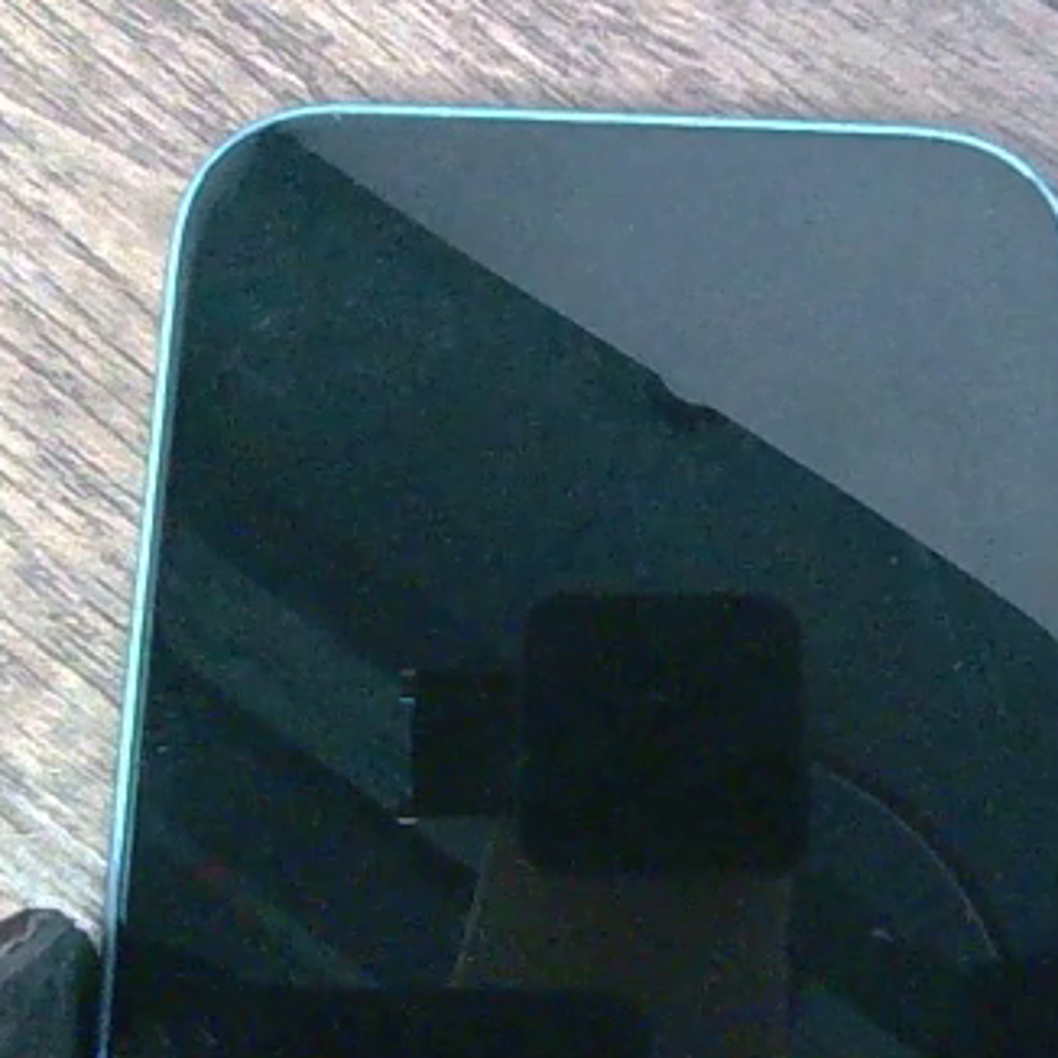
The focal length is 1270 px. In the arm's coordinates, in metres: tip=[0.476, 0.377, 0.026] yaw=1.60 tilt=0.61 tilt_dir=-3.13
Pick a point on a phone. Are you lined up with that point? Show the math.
Phone: at (602, 890)
Spot straight below the gripper: (634, 992)
Gap right in the picture: about -0.002 m
Gap up in the picture: about 0.008 m
Picture right, in the arm's axes = (cos(yaw), sin(yaw)) = (cos(1.60), sin(1.60)) = (-0.029, 1.000)
Picture up, in the arm's axes = (-sin(yaw), cos(yaw)) = (-1.000, -0.029)
Move = gap right * picture right + gap up * picture up = -0.002 * (-0.029, 1.000) + 0.008 * (-1.000, -0.029) = (-0.008, -0.002) m
Goal = tip + move = (0.476, 0.377) + (-0.008, -0.002) = (0.468, 0.375) m
Distance to move = sqrt((-0.008)^2 + (-0.002)^2) = 0.008 m
Lined up (within 0.02 m)? 0.008 < 0.02, so yes
